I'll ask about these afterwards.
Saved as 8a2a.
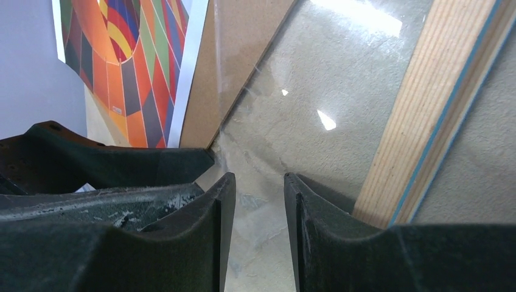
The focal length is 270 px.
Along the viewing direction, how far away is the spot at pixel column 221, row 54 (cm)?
It's 16.1 centimeters away.

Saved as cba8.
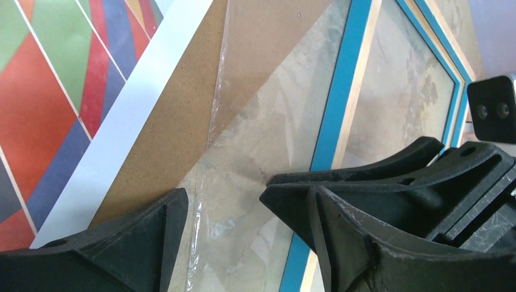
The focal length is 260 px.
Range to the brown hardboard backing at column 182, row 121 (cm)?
The depth is 14.8 centimeters.

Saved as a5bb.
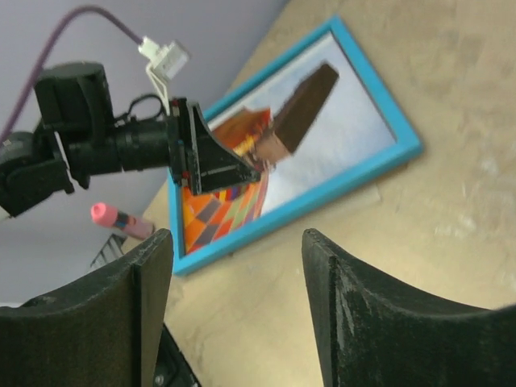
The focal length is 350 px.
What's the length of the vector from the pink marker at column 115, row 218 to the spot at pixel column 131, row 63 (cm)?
It comes to 30.5 centimeters.

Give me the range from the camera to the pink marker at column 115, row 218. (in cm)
Depth: 65.6 centimeters.

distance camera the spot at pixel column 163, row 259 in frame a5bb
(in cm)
It's roughly 12.5 centimeters from the lens.

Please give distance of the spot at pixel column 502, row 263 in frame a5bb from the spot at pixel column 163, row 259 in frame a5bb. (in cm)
Roughly 37.1 centimeters in a straight line.

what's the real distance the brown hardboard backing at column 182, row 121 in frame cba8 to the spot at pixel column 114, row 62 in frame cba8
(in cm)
Straight line: 4.4 centimeters.

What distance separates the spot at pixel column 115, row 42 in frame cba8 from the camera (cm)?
Maybe 12.1 centimeters.

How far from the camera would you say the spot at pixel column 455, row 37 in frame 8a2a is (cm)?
Roughly 8.4 centimeters from the viewpoint.

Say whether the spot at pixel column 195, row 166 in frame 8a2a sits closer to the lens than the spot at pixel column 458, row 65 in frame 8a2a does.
nope

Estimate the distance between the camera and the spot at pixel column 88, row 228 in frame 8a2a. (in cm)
Estimated at 3.4 centimeters.

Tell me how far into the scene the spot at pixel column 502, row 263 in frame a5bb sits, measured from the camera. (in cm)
Roughly 36.2 centimeters from the viewpoint.

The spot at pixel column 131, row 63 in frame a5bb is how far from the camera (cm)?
67.9 centimeters from the camera.

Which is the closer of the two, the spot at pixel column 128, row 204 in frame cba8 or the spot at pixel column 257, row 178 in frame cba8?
The spot at pixel column 128, row 204 in frame cba8, by the look of it.

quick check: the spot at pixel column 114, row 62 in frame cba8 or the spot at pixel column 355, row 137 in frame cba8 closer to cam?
That's the spot at pixel column 114, row 62 in frame cba8.

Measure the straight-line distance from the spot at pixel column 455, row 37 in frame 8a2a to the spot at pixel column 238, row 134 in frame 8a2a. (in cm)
I get 11.9 centimeters.

